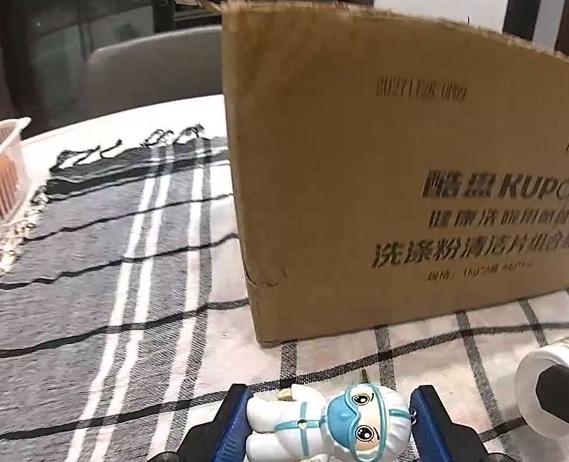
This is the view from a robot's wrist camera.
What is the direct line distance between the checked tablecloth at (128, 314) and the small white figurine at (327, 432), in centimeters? Around 15.1 cm.
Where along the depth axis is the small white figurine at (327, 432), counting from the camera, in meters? Close to 0.090 m.
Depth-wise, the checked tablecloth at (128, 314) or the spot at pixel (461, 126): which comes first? The spot at pixel (461, 126) is in front.
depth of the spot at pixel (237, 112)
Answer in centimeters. Approximately 10.5 cm.
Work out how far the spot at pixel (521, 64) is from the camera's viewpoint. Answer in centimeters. Looks like 9.9 cm.
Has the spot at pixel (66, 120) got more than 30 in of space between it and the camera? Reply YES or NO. YES.
